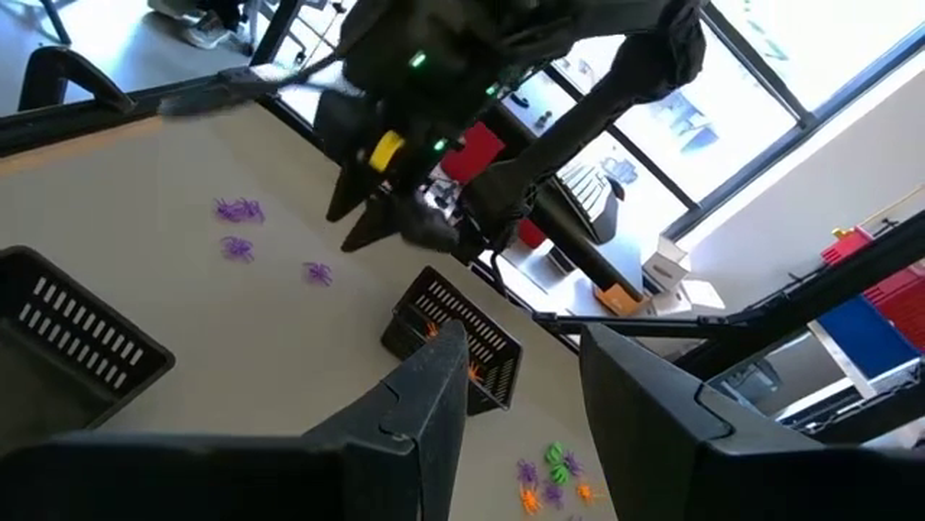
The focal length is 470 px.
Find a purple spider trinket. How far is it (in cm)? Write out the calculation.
Location: (242, 210)
Endpoints: (215, 209), (261, 211)
Size in the image = √((261 − 215)² + (211 − 209)²) = 46 px
Actual size ≈ 4.4 cm
Depth = focal length × actual size / size in the image = 470 × 4.4 / 46 = 45.0 cm
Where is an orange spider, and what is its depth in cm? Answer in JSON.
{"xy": [528, 494], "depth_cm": 48.3}
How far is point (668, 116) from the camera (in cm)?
319.8
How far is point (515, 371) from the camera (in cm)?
51.4
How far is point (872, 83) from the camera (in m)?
2.747
